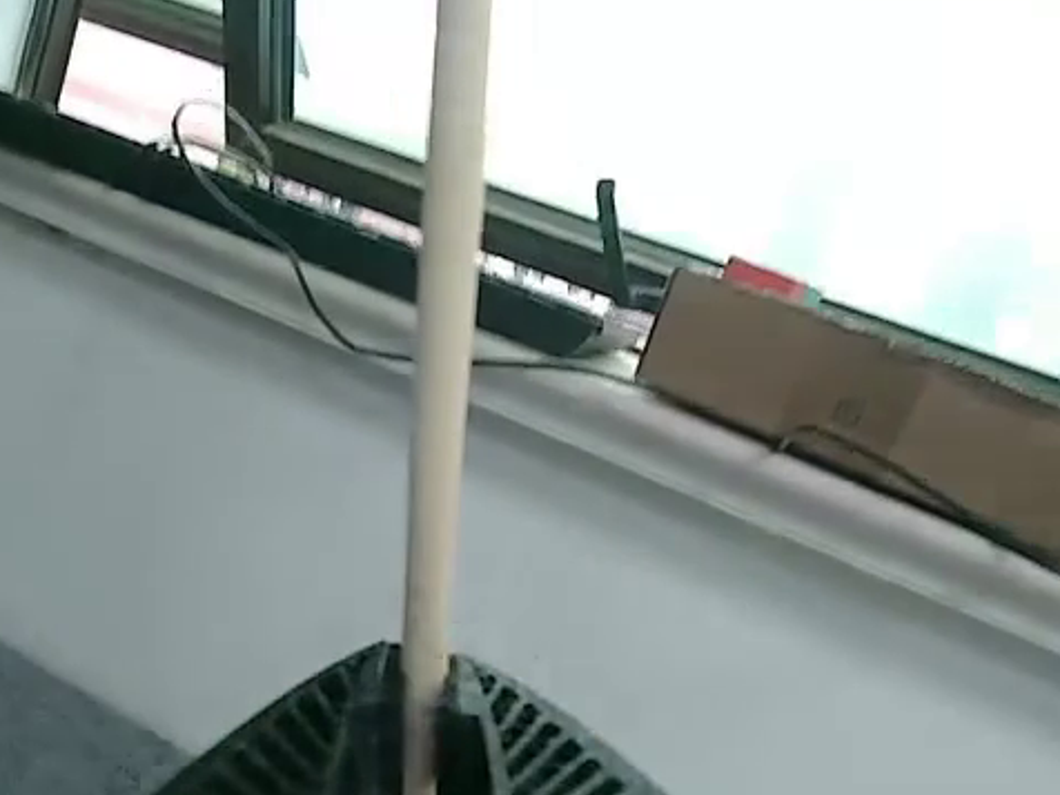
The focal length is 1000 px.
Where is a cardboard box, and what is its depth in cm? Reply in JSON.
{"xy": [1052, 479], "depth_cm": 33.3}
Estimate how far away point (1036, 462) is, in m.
0.334
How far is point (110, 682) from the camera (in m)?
0.546
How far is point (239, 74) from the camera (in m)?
0.844
